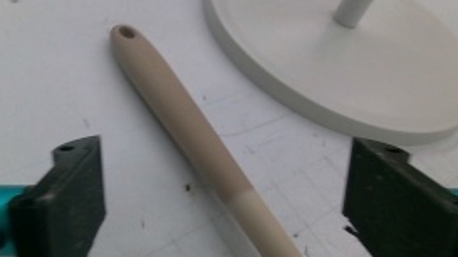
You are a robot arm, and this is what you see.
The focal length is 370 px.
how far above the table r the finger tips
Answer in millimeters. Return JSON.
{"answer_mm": 51}
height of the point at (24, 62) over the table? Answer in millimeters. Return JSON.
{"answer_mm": 0}
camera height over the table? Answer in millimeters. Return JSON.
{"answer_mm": 141}
